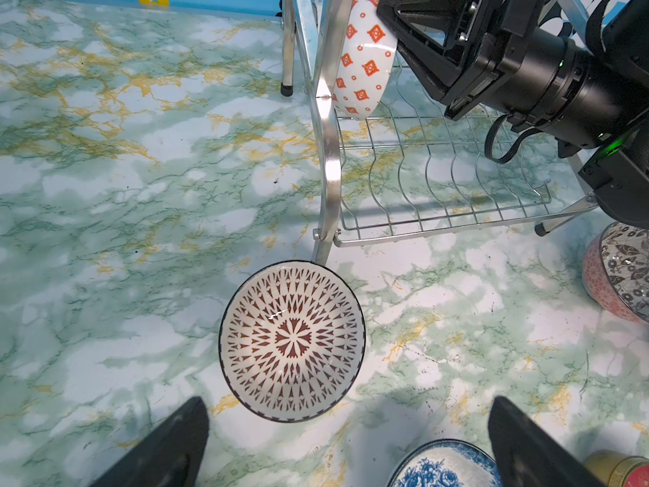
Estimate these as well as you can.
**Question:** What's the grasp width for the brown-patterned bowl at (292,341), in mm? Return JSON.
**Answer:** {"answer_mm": 116}

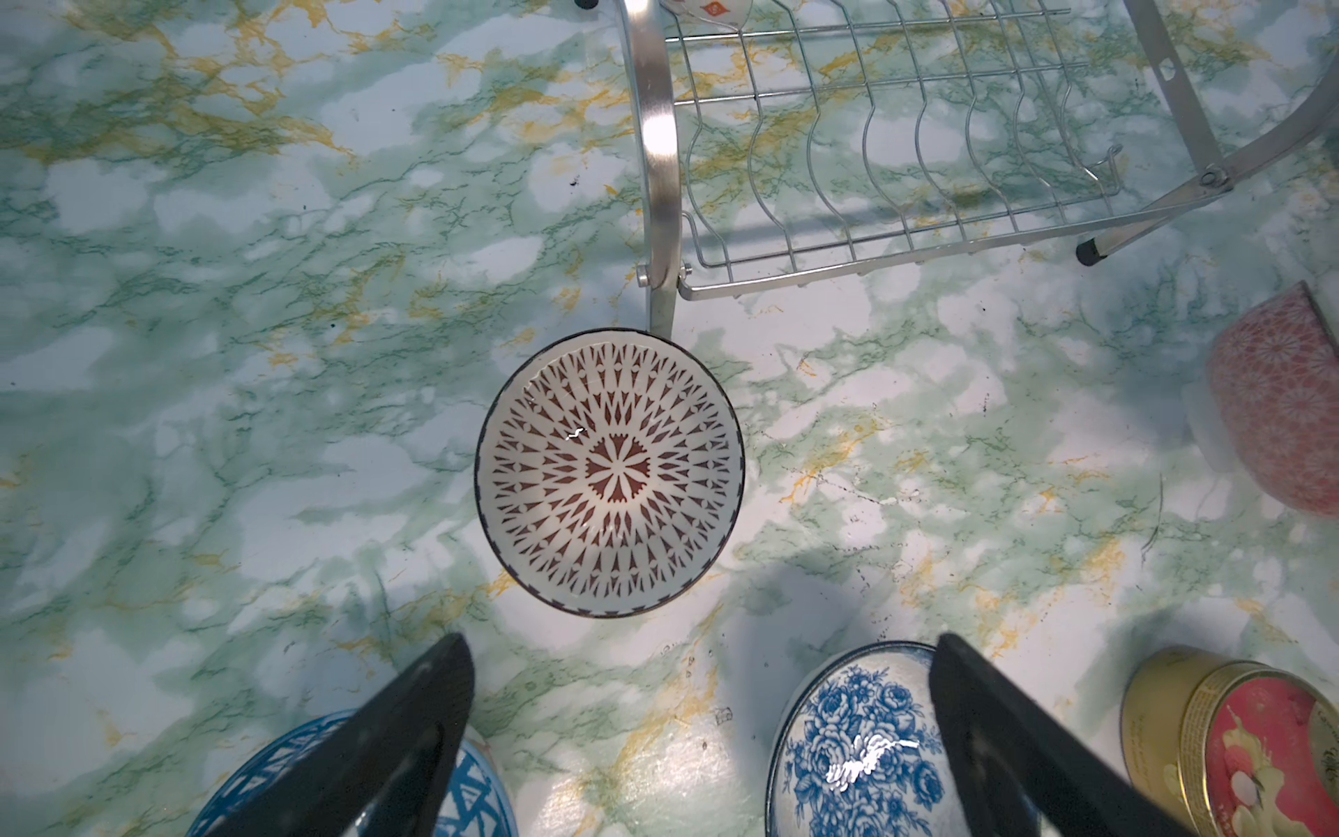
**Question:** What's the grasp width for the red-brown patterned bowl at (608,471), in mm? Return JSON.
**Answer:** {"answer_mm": 116}

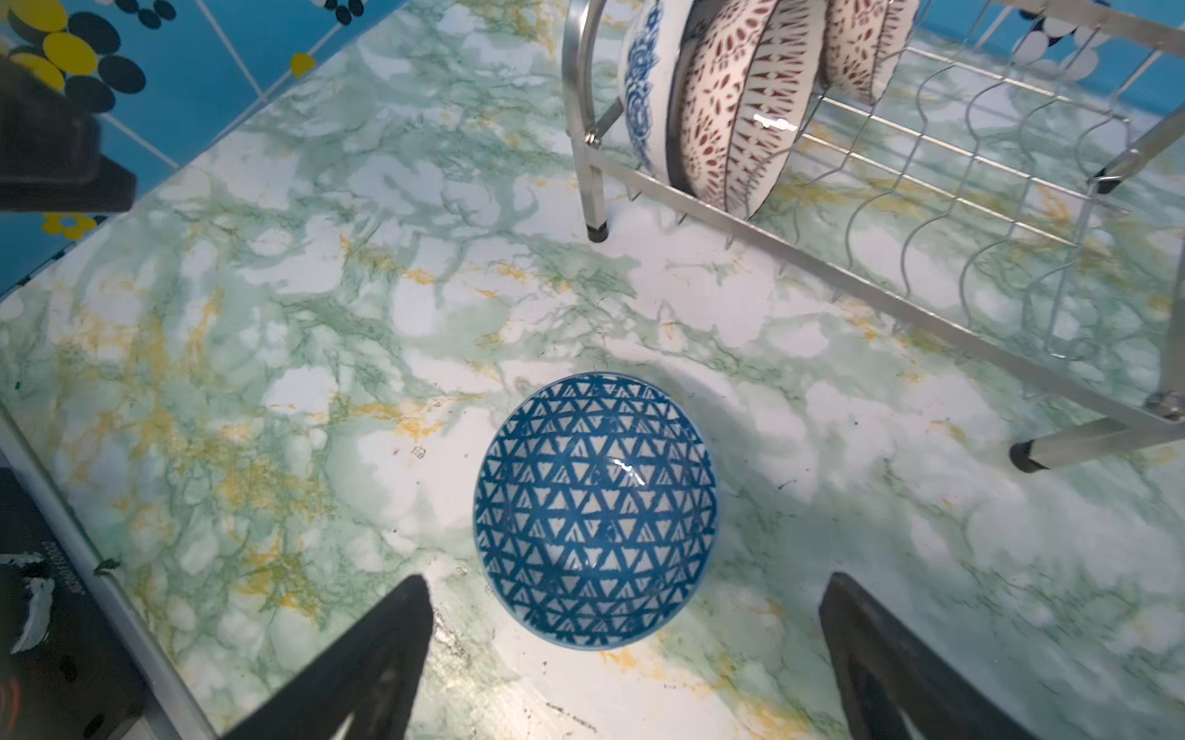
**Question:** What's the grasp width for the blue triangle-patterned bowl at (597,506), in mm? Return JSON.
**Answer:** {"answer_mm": 115}

